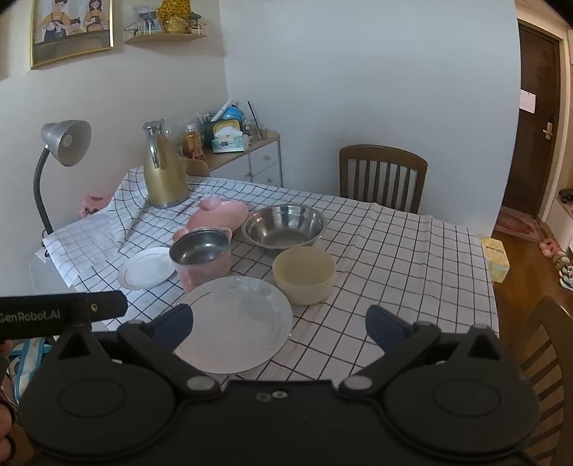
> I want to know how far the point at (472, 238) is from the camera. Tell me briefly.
Somewhere near 58.9 cm.
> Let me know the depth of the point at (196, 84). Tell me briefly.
About 122.2 cm from the camera.
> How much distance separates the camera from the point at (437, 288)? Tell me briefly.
46.3 cm or so.
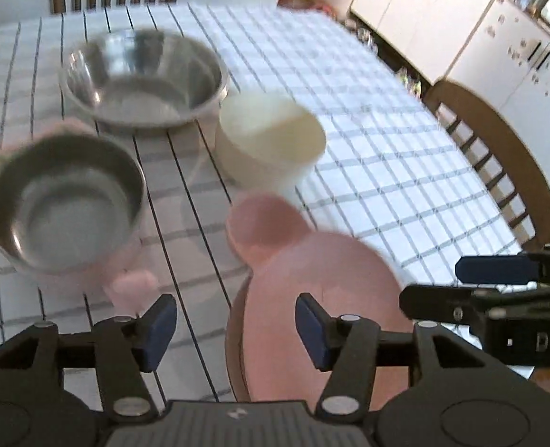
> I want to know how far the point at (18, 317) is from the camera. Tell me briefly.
Somewhere near 22.2 cm.
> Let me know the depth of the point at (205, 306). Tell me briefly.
About 28.4 cm from the camera.
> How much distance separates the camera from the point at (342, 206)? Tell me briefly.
39.4 cm or so.
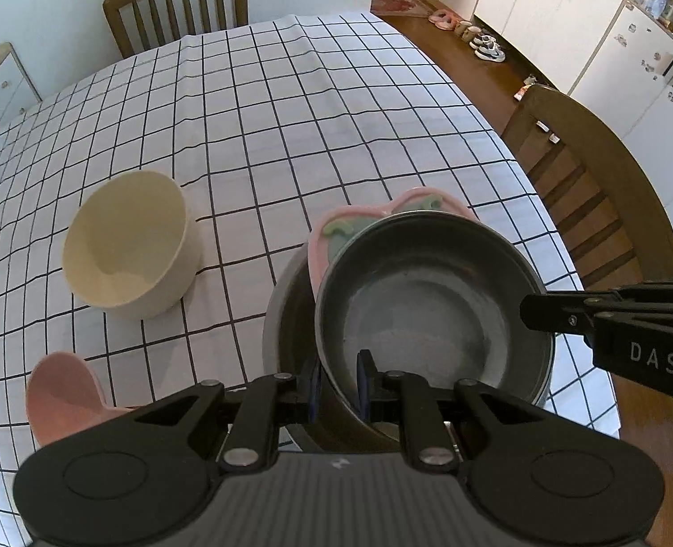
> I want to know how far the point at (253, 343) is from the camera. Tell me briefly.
Somewhere near 23.4 cm.
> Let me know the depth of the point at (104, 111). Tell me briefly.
About 32.7 cm from the camera.
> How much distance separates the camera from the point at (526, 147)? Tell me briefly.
50.6 cm or so.
